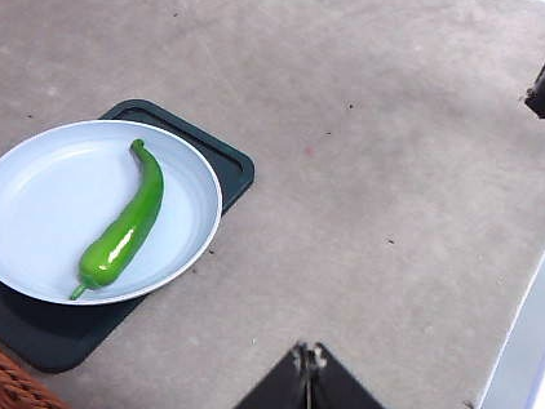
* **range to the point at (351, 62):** 0.704 metres
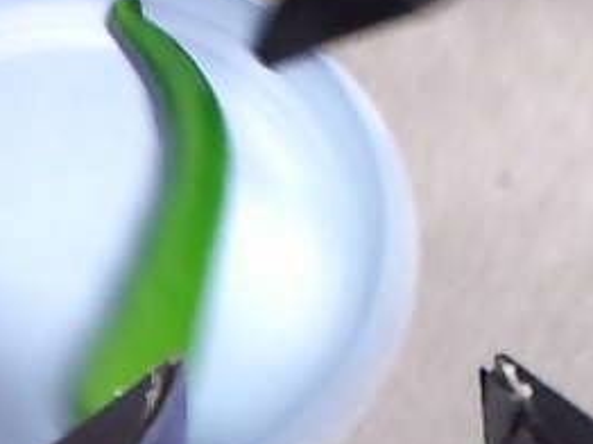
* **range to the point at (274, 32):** 0.346 metres
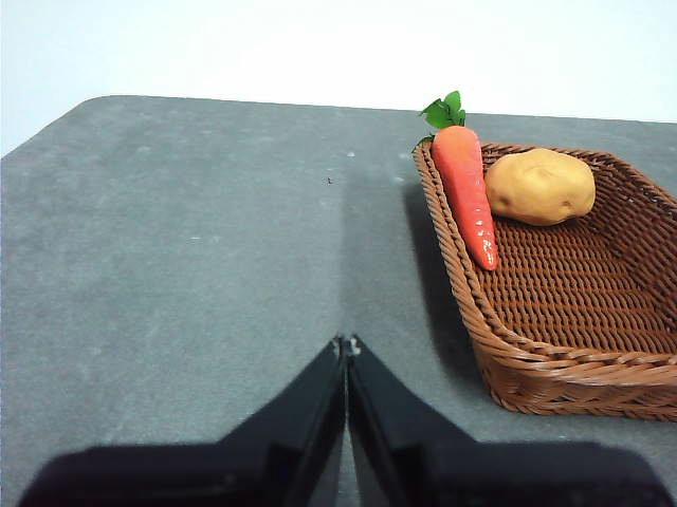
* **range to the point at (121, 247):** 0.367 metres
